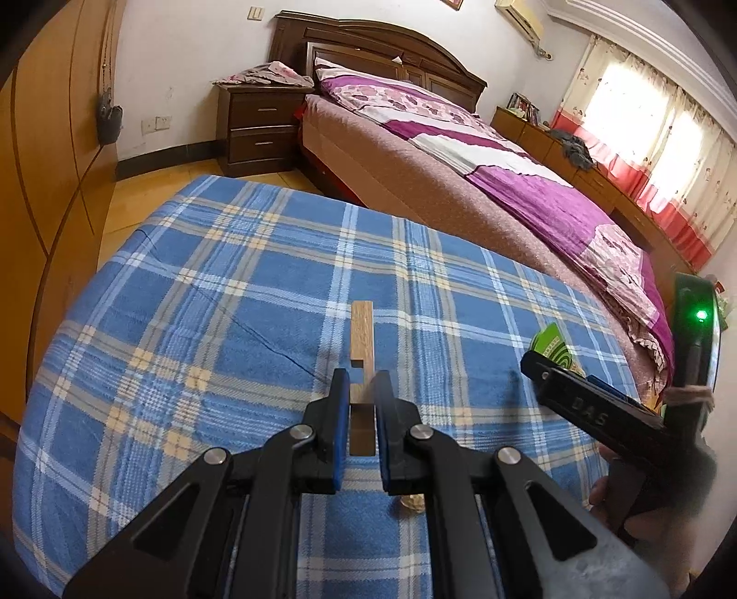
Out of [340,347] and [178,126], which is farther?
[178,126]

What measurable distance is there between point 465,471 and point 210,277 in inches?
7.02

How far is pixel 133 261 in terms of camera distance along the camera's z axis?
15.2 cm

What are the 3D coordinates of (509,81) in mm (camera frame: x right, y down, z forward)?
(1655, -2561, 2163)

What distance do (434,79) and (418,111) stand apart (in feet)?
2.730

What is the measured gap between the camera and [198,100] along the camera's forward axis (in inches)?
41.85

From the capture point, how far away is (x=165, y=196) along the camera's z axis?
1.076m

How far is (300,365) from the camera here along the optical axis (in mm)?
149

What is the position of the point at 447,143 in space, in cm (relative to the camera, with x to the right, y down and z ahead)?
(30.6, -60.3, 90.7)

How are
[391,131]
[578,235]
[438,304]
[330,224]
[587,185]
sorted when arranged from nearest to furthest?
[438,304]
[330,224]
[578,235]
[391,131]
[587,185]

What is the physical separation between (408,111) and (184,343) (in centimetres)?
160.9

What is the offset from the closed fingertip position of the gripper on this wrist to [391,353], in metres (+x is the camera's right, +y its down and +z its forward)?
(0.016, -0.005, 0.041)

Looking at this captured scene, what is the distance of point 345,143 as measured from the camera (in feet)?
3.467

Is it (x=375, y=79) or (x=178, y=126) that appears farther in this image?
(x=375, y=79)

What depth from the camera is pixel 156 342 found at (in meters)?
0.127

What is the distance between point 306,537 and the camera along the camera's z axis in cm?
9.2

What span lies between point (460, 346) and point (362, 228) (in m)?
0.134

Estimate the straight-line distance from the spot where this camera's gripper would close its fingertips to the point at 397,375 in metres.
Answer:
0.037

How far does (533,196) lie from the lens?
0.705m

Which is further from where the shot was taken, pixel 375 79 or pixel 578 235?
pixel 375 79

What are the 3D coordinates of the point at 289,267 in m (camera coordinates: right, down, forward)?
(-0.053, -0.026, 0.194)

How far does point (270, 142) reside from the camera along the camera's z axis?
1.260 meters

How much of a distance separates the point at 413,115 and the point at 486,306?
4.522 feet

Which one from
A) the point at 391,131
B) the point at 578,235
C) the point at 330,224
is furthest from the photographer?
the point at 391,131

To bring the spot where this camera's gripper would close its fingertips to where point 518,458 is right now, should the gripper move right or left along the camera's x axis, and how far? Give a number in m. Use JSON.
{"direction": "right", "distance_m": 0.043}

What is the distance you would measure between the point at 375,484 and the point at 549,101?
3.875 metres

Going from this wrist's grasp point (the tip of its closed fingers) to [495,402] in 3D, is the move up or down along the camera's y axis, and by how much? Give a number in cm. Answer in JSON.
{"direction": "down", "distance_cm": 3.1}
